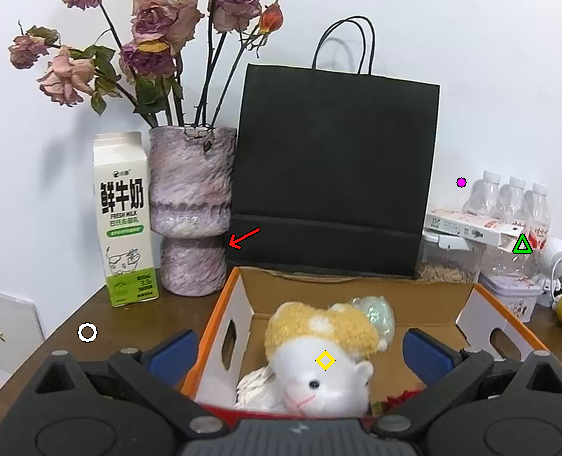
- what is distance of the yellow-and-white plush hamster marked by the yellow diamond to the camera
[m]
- approx. 0.20m
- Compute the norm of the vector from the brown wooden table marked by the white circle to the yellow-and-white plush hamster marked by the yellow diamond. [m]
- approx. 0.31m
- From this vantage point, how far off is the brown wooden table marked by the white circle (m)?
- approx. 0.33m
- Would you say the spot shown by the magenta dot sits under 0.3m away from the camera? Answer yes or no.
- no
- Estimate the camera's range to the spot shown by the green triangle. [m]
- approx. 0.34m
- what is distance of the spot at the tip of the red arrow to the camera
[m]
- approx. 0.42m
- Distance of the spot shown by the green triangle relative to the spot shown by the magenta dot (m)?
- approx. 0.18m
